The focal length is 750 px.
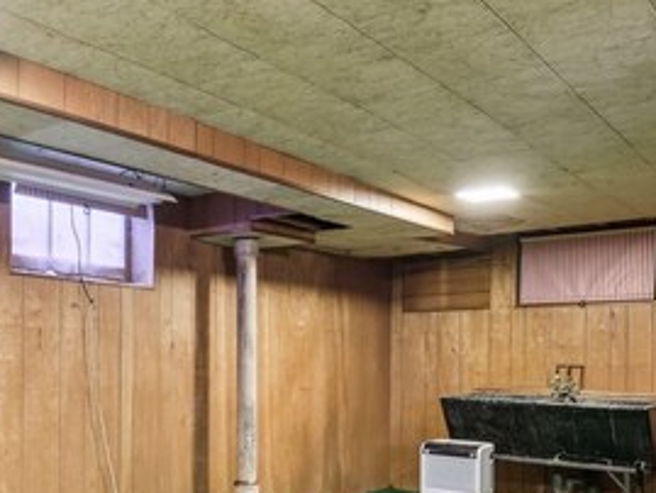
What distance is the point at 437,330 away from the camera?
6.94 metres

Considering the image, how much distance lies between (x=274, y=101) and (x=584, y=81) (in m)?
1.07

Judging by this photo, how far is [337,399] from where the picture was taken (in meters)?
6.38

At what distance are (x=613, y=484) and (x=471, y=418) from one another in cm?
116

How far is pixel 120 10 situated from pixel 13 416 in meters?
2.32

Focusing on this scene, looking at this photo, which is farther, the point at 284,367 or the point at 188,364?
the point at 284,367

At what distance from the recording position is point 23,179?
3.34m

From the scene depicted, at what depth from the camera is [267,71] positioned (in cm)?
266

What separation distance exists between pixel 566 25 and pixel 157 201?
214 centimetres

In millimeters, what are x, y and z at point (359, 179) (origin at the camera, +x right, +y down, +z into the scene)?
(141, -356, 4394)

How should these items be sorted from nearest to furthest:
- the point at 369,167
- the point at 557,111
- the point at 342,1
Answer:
the point at 342,1 < the point at 557,111 < the point at 369,167

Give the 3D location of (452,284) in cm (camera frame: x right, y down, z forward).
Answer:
(102, 36, 694)

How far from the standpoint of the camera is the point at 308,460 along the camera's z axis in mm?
5954

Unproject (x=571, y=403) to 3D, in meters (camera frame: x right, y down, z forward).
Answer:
(1.58, 1.08, 5.44)

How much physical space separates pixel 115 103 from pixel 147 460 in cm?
246

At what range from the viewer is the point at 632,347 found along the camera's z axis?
243 inches

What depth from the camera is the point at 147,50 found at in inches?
93.8

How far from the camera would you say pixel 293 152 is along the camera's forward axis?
3739 mm

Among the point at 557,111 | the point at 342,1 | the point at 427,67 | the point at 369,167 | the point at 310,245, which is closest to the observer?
the point at 342,1

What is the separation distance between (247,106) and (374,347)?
4221 mm

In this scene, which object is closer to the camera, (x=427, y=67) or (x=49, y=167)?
(x=427, y=67)

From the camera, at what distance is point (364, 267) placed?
690cm
